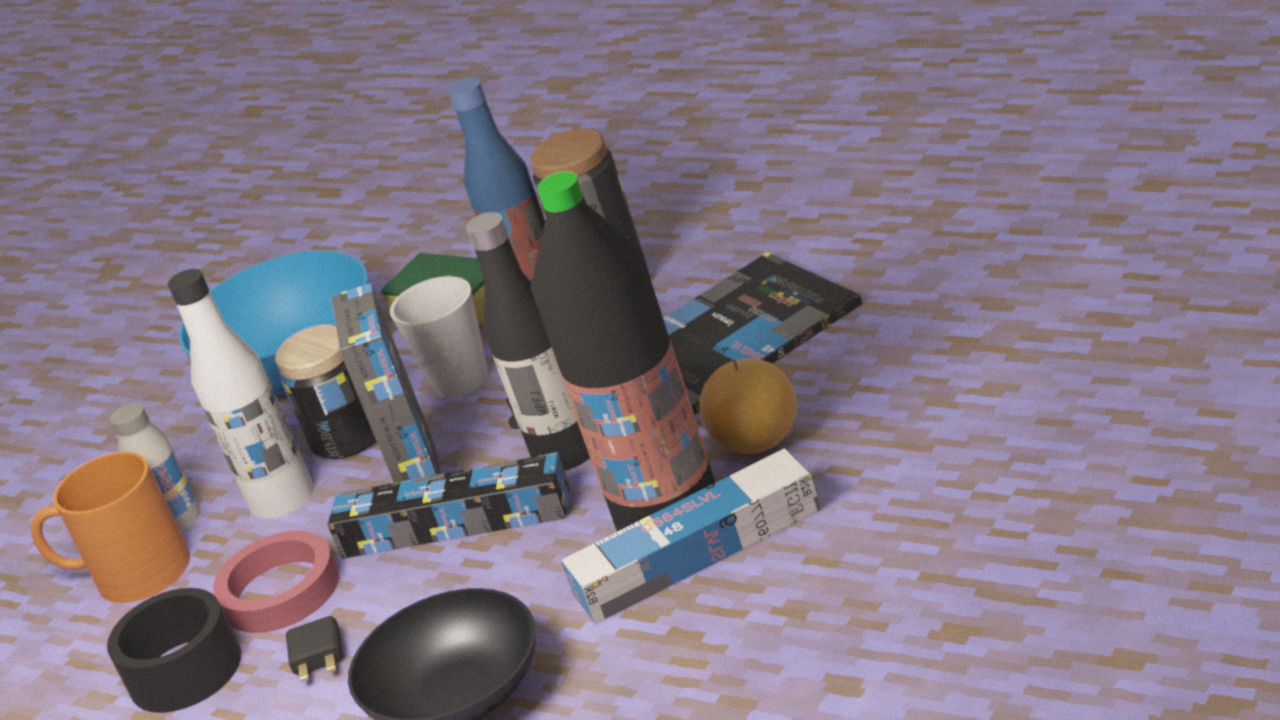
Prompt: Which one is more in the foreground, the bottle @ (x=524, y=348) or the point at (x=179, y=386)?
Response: The bottle @ (x=524, y=348).

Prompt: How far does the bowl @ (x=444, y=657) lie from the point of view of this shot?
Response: 6.0 feet.

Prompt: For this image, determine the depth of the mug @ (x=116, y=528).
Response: 6.5 feet.

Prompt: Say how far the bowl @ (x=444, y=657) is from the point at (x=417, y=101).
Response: 3.3 feet.

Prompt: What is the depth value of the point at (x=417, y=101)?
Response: 8.8 feet.

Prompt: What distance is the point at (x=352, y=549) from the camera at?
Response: 6.5 feet.

